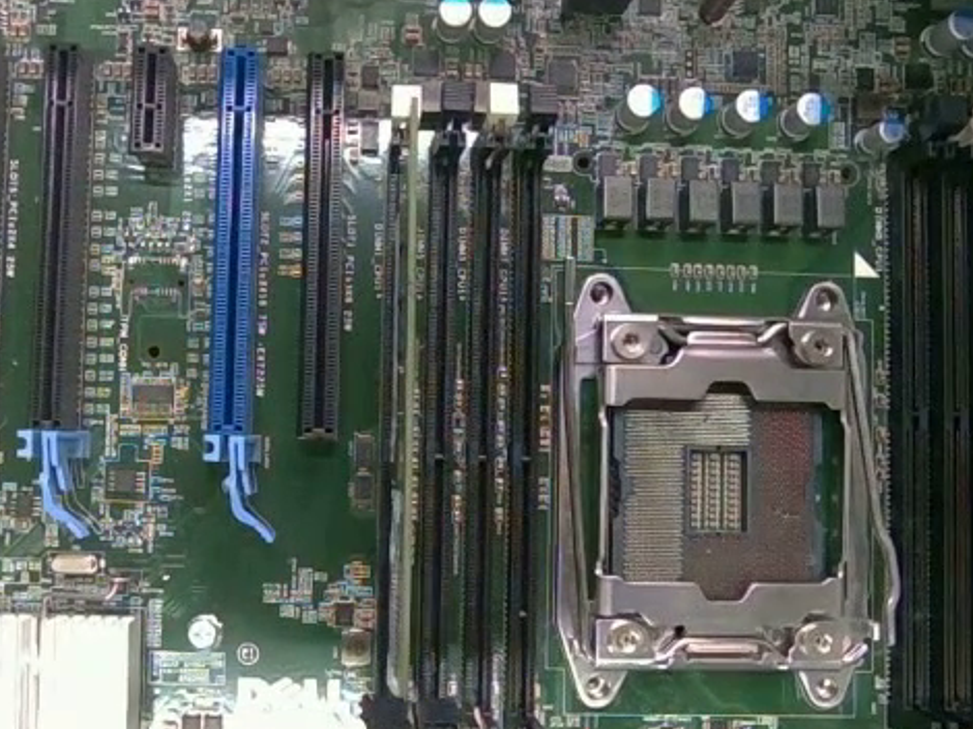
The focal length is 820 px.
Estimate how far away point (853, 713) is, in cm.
19.6
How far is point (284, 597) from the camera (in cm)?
19.3
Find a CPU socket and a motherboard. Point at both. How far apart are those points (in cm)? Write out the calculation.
CPU socket: pixel (713, 433), depth: about 19.5 cm
Motherboard: pixel (303, 317), depth: about 19.5 cm
Difference in the image plane: about 10.2 cm
Depth difference = 19.5 - 19.5 = 0.0 cm
Distance = sqrt(difference in the image plane^2 + depth difference^2) = sqrt(10.2^2 + 0.0^2) = 10.2 cm
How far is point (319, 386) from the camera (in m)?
0.19
